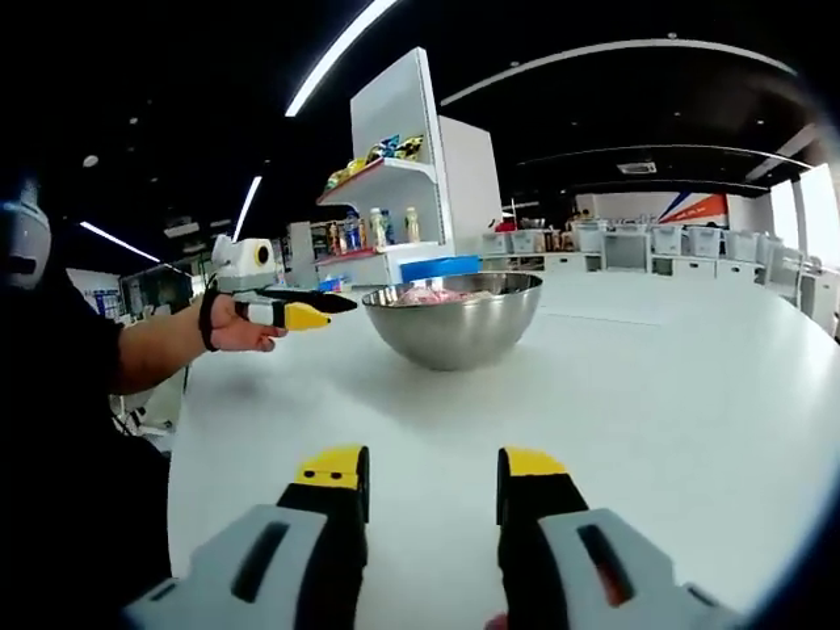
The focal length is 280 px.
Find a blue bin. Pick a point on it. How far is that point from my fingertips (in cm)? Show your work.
Where the fingertips would meet: pixel (455, 429), depth ≈ 12.8 cm
Blue bin: pixel (453, 265), depth ≈ 103.5 cm
Ahead = object depth − fingertip depth = 103.5 − 12.8 = 90.7 cm
Right of the fingertips ≈ 7.0 cm
Down from the fingertips ≈ -24.6 cm
Distance = √(ahead² + right² + down²) = √(90.7² + 7.0² + (-24.6)²) = 94.2 cm
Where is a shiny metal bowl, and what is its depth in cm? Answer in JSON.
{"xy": [453, 335], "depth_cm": 23.0}
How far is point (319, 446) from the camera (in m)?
0.189
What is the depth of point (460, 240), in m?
2.922
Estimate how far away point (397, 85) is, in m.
1.166
